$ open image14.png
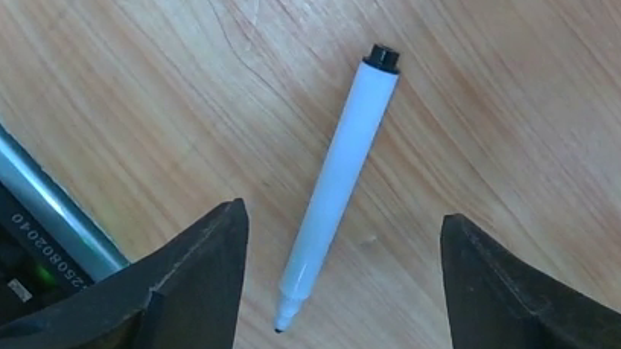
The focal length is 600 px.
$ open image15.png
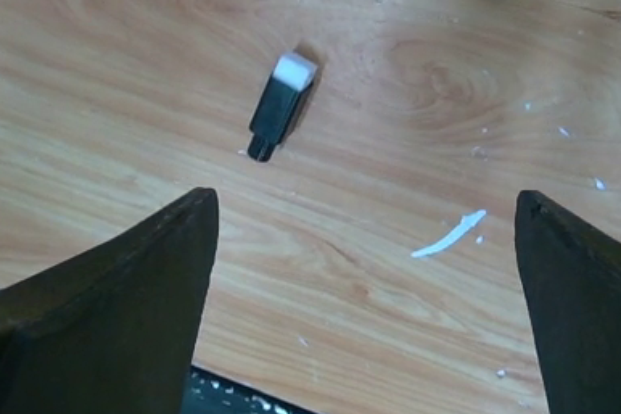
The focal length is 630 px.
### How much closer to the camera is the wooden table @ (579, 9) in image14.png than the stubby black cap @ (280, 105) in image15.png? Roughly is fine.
7 cm.

